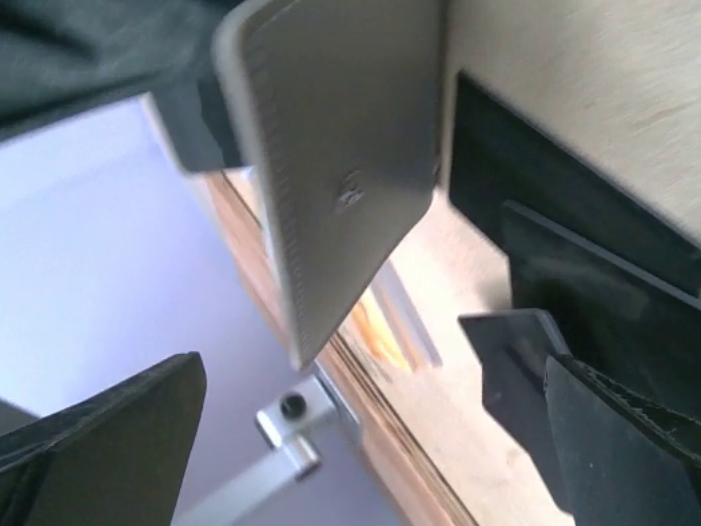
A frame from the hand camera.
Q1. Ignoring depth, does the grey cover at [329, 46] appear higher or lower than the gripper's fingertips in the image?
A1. higher

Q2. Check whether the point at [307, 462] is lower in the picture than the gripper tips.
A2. yes

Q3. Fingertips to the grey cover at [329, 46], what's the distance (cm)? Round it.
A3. 8 centimeters

